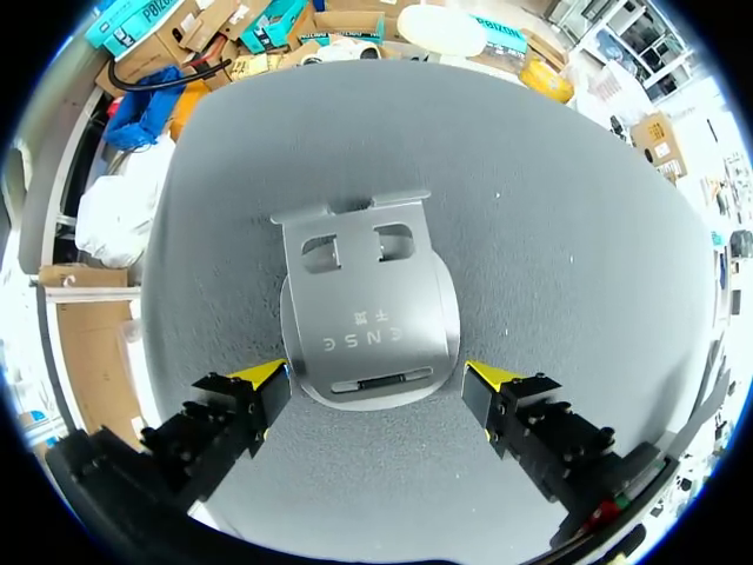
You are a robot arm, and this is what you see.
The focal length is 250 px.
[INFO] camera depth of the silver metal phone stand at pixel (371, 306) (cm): 10
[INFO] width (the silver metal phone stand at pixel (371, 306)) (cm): 8
